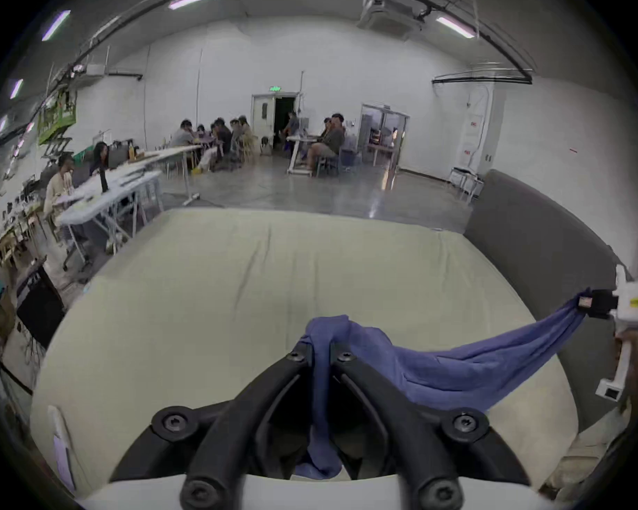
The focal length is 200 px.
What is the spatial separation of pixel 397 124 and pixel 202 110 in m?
6.570

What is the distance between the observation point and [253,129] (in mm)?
5327

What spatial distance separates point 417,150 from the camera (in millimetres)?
5957

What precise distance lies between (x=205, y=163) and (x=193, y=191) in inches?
53.78

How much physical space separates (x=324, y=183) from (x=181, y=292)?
3352 mm

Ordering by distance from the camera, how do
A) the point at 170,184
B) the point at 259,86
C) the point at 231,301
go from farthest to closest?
the point at 259,86, the point at 170,184, the point at 231,301

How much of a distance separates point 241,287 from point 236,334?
164 millimetres

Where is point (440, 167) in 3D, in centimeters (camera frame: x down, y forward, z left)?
(-339.8, 626.7, -469.2)

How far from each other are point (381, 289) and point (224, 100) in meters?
7.147

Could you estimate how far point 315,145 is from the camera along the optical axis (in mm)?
3342

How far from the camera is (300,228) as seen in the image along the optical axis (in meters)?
0.908

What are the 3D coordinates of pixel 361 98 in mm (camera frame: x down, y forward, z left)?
(-4994, 4931, -1364)

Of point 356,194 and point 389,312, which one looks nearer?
point 389,312

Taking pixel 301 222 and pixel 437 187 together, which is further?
pixel 437 187

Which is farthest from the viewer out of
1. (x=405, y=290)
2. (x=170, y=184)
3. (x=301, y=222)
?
(x=170, y=184)

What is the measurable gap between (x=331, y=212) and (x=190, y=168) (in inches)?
144.33

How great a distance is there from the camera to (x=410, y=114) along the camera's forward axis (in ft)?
16.987

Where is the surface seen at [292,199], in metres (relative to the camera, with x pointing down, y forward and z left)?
(-0.750, 2.603, 0.353)

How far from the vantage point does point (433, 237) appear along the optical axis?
3.364ft

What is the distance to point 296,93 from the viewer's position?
4.737m

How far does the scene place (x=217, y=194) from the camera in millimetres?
2556

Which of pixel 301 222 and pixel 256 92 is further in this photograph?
pixel 256 92

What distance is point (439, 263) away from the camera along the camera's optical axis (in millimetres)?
804
